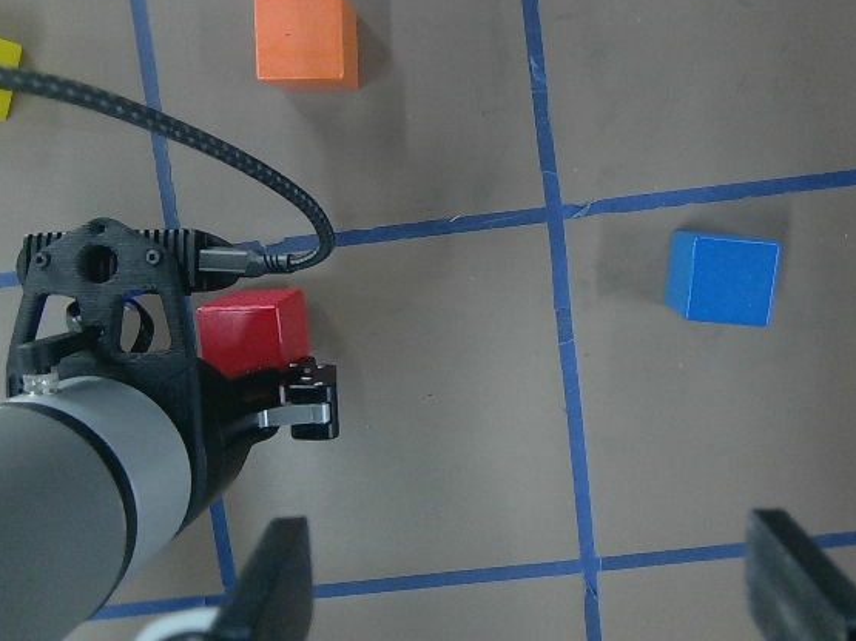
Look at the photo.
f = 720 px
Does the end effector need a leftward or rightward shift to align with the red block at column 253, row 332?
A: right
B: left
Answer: B
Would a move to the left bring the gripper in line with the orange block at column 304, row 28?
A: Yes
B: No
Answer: A
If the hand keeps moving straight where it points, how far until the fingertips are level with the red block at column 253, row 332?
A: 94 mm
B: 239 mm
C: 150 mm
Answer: B
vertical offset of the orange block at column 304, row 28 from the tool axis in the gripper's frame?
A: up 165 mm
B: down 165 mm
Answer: A
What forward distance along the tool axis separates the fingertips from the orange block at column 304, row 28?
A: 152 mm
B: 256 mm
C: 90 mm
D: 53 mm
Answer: B
